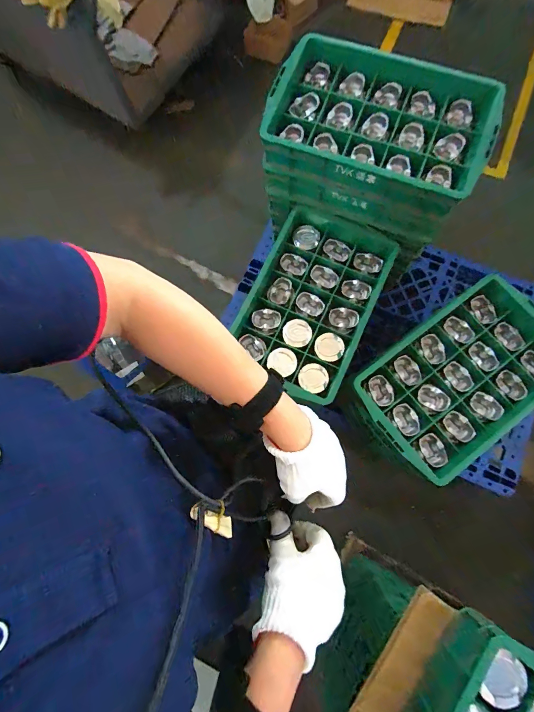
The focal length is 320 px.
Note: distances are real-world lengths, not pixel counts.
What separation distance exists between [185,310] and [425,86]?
37.04 inches

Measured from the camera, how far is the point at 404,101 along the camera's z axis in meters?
0.818

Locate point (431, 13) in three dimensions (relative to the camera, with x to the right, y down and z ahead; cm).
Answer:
(85.1, -176.9, 167.0)

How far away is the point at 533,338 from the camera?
0.845 meters

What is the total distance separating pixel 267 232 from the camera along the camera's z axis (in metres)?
1.216

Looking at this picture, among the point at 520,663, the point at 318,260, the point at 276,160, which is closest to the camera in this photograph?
the point at 520,663

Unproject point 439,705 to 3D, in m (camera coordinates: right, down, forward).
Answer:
(0.266, 0.537, 0.497)

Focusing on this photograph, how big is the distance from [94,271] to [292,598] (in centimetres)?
35.0

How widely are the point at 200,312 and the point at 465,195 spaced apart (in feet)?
2.396

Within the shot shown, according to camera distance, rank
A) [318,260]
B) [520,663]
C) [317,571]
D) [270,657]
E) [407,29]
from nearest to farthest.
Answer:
[270,657] < [317,571] < [520,663] < [318,260] < [407,29]

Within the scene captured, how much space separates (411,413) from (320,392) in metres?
0.246

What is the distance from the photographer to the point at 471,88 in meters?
0.778

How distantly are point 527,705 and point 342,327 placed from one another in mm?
756

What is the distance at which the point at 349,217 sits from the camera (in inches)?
35.97

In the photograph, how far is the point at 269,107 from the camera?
0.793m

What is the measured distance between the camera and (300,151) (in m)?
0.766

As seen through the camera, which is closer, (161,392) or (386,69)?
(161,392)

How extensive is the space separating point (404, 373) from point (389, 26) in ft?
6.418

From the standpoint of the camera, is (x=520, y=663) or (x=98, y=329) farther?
(x=520, y=663)

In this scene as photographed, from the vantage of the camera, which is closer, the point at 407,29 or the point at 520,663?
the point at 520,663

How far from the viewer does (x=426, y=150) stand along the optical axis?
79.2 cm

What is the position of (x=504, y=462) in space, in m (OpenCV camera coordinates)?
(0.802, 0.361, 1.091)

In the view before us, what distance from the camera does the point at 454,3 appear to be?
163.3 cm
